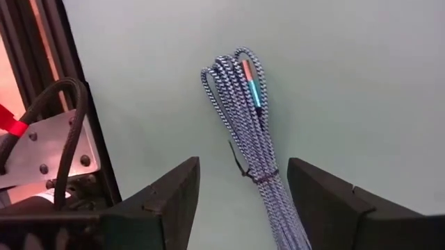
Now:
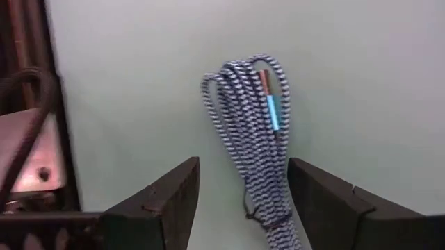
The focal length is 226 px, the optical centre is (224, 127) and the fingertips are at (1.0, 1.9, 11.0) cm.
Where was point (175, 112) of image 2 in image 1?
[182, 102]
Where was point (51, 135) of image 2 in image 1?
[86, 131]
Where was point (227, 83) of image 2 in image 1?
[218, 75]
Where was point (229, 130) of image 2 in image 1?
[225, 112]
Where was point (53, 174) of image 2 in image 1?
[91, 160]
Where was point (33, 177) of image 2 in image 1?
[77, 164]
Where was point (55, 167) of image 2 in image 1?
[92, 155]
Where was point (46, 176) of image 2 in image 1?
[86, 162]
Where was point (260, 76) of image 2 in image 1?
[243, 65]
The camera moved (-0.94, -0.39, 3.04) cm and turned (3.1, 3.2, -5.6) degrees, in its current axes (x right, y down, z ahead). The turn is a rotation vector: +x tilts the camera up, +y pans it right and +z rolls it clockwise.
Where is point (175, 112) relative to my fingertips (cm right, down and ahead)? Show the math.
Same point in image 1: (182, 102)
Lens distortion: small
With the camera's turn undone = (182, 102) rotated by (-3.1, -3.2, 5.6) degrees = (171, 109)
Shift in x = 171 - 175 = -4 px, too small to triangulate
Estimated depth: about 13.5 cm
Right of the camera = (x - centre x) * depth / focal length = (175 - 224) * 13.5 / 226 = -2.9 cm
Down from the camera = (y - centre y) * depth / focal length = (112 - 127) * 13.5 / 226 = -0.9 cm
Offset = (right, down, depth) - fingertips = (-2.9, -0.9, 13.5) - (1.0, 1.9, 11.0) = (-3.9, -2.8, 2.5) cm
Between the fingers? no
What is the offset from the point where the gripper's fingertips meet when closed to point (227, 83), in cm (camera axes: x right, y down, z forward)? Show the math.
Same point in image 1: (218, 75)
Lens distortion: small
With the camera's turn undone = (218, 75) rotated by (-3.1, -3.2, 5.6) degrees = (210, 87)
Shift in x = 210 - 227 = -17 px
Pixels from centre = 210 - 224 = -14 px
Depth = (focal length * move right - pixels from centre * move ahead) / shift = (226 * (-0.94) - (-14) * 3.04) / (-17) = (-212.44 - (-42.56)) / (-17) = -169.88 / (-17) = 10.0 cm
Right of the camera = (x - centre x) * depth / focal length = (227 - 224) * 10.0 / 226 = 0.1 cm
Down from the camera = (y - centre y) * depth / focal length = (83 - 127) * 10.0 / 226 = -1.9 cm
Offset = (right, down, depth) - fingertips = (0.1, -1.9, 10.0) - (1.0, 1.9, 11.0) = (-0.9, -3.8, -1.0) cm
Between the fingers? no
